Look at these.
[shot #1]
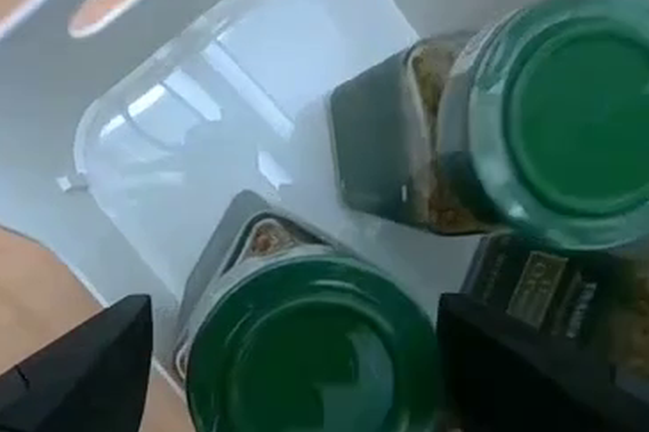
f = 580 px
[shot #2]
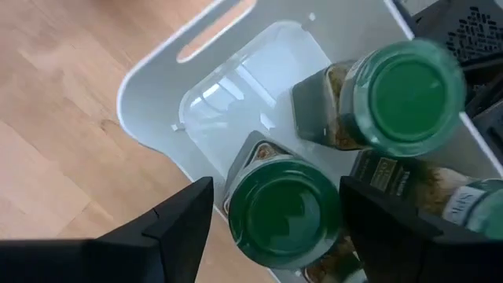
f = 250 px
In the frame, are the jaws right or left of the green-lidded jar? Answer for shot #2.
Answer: left
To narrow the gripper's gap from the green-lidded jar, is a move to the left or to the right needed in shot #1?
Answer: right
